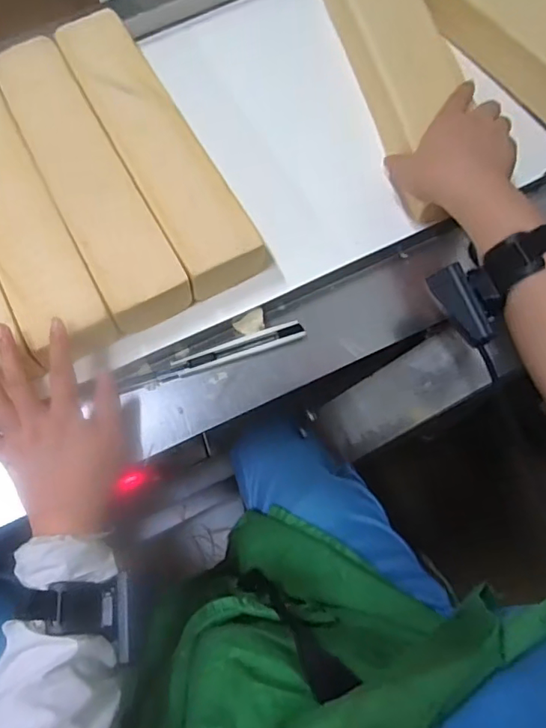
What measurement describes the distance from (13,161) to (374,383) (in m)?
0.45

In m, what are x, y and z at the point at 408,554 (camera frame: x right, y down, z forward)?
(0.157, 0.226, 0.665)

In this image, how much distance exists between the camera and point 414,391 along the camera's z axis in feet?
2.02

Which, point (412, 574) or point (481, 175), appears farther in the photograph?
point (412, 574)

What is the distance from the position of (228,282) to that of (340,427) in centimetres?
24.6

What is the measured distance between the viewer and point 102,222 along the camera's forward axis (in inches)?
19.29

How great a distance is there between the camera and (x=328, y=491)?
0.66 meters

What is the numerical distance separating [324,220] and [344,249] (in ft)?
0.14

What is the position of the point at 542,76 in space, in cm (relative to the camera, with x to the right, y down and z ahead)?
(26.9, -29.1, 59.1)

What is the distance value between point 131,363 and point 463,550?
0.88 metres

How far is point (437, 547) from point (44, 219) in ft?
3.26

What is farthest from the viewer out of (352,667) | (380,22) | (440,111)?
(380,22)

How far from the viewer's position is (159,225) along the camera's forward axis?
49.3cm

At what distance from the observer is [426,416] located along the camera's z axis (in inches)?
23.98

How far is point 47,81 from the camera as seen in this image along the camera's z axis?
21.45 inches

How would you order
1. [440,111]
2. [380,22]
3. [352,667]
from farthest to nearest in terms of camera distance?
1. [380,22]
2. [440,111]
3. [352,667]

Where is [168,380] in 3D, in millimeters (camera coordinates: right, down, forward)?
(-97, 15, 486)

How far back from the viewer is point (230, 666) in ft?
1.37

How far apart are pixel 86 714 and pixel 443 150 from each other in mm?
516

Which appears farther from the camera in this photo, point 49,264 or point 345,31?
point 345,31

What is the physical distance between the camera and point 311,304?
0.53 m

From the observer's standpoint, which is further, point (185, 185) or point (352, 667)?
point (185, 185)

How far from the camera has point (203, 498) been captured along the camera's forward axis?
1066mm
